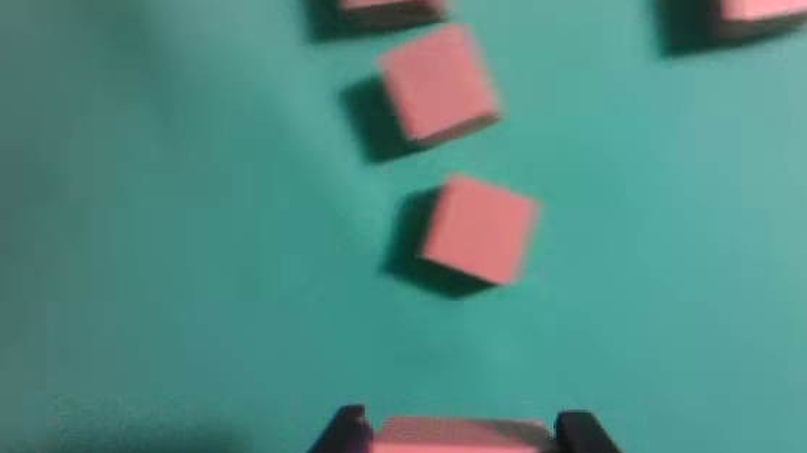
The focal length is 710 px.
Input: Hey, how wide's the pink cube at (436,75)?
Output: It measures about 3.3 centimeters.
